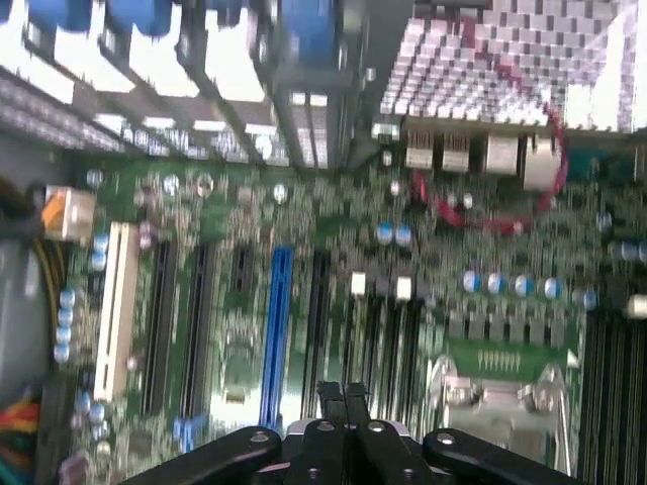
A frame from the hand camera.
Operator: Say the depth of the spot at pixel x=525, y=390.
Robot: about 20.2 centimeters
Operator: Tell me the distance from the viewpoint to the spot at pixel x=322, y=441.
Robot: about 9.2 centimeters
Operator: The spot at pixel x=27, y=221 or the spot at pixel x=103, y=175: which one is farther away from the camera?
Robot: the spot at pixel x=103, y=175
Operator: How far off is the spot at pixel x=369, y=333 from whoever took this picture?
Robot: about 20.6 centimeters
